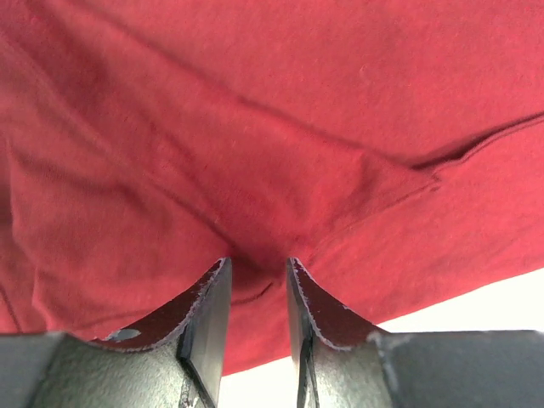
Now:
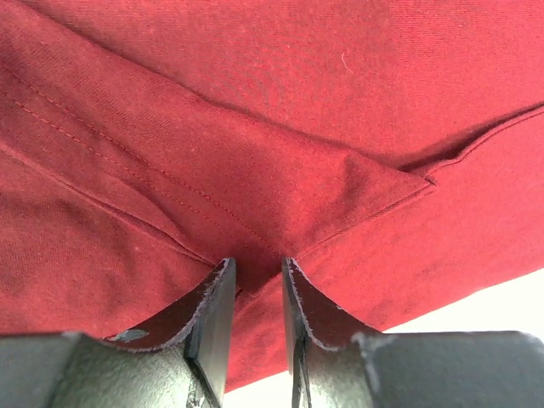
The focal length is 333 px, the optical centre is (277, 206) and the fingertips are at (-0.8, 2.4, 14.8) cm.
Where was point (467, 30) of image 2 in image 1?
[470, 49]
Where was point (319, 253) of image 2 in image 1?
[336, 242]
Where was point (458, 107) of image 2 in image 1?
[462, 116]
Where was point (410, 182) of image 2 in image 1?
[418, 178]
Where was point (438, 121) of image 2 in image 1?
[444, 128]
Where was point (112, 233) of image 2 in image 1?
[160, 214]
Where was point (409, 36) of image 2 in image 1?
[418, 53]
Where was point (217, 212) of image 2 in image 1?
[249, 199]
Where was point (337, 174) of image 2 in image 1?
[353, 169]
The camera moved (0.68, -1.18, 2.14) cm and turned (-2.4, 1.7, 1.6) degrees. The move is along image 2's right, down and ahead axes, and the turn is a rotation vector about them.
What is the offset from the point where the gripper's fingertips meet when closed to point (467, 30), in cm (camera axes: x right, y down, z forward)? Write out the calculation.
Match in image 1: (470, 49)
Lens distortion: small
With the camera's turn undone = (470, 49) rotated by (2.4, -1.7, -1.6) degrees = (456, 29)
Shift in x = 456 - 467 = -11 px
Pixels from centre = 456 - 277 = 179 px
Depth = (focal length · move right - pixels from centre · move ahead) / shift = (333 · 0.68 - 179 · 2.14) / (-11) = (226.44 - 383.06) / (-11) = -156.62 / (-11) = 14.2 cm
Right of the camera ≈ 8.2 cm
Down from the camera ≈ -7.6 cm
From the fingertips = (right, down, depth) - fingertips = (8.2, -7.6, 14.2) - (-0.8, 2.4, 14.8) = (9.0, -10.0, -0.6) cm
Between the fingers? no
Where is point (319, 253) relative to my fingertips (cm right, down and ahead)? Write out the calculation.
Match in image 1: (336, 242)
Lens distortion: small
With the camera's turn undone = (336, 242) rotated by (2.4, -1.7, -1.6) degrees = (326, 226)
Shift in y = 226 - 253 = -27 px
Pixels from centre = 226 - 206 = 20 px
Depth = (focal length · move down - pixels from centre · move ahead) / shift = (333 · (-1.18) - 20 · 2.14) / (-27) = (-392.94 - 42.8) / (-27) = -435.74 / (-27) = 16.1 cm
Right of the camera = (x - centre x) · depth / focal length = (319 - 277) · 16.1 / 333 = 2.0 cm
Down from the camera = (y - centre y) · depth / focal length = (253 - 206) · 16.1 / 333 = 2.3 cm
From the fingertips = (right, down, depth) - fingertips = (2.0, 2.3, 16.1) - (-0.8, 2.4, 14.8) = (2.8, -0.1, 1.3) cm
Between the fingers? maybe
